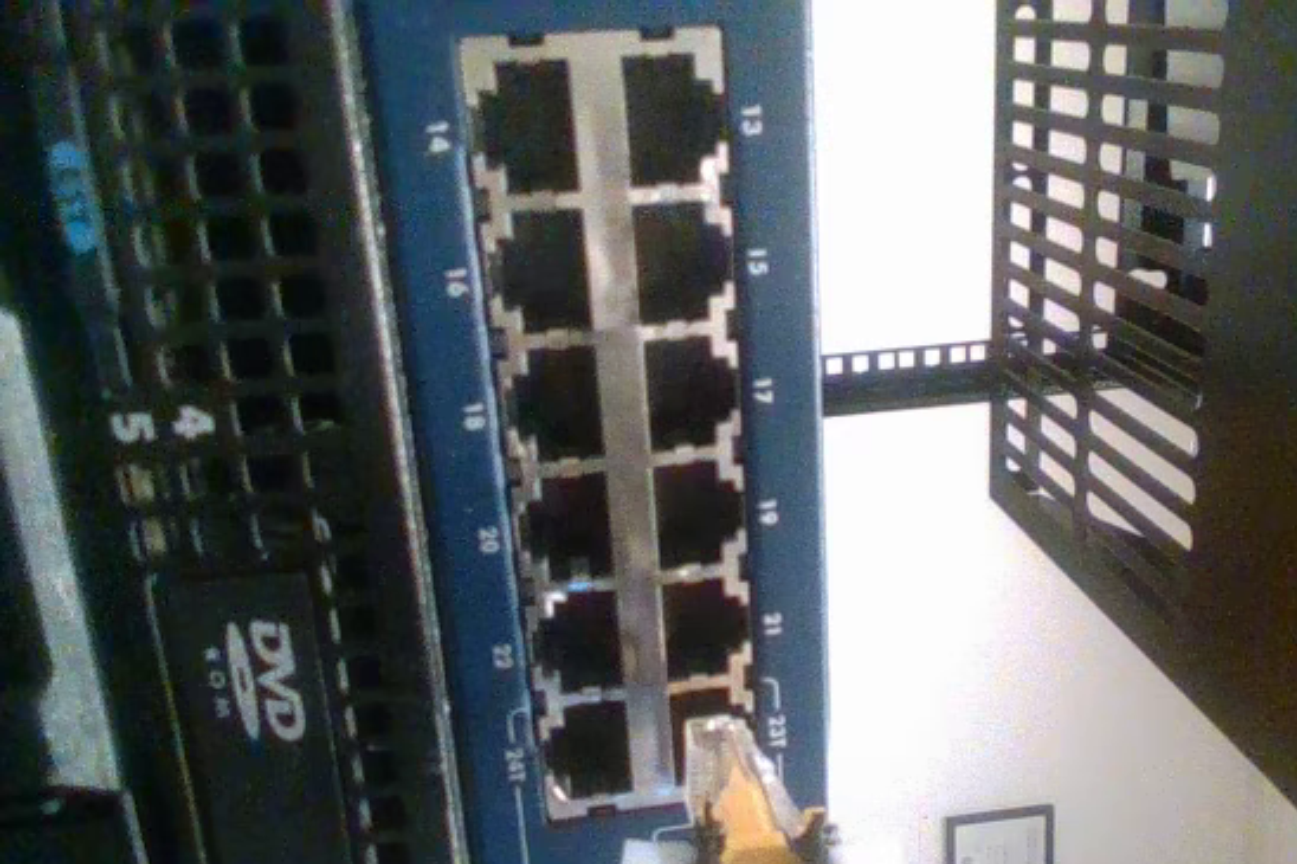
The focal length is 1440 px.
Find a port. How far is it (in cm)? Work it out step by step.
Location: (692, 384)
Opposite edges: (689, 339), (696, 445)
Apparent span = sqrt((696 - 689)^2 + (445 - 339)^2) = 106 px
Actual span ≈ 1.2 cm
Depth = focal length * actual span / apparent span = 1440 * 1.2 / 106 = 16.3 cm
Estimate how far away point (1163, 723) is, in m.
4.640
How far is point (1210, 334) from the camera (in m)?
0.411
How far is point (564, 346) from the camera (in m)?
0.153
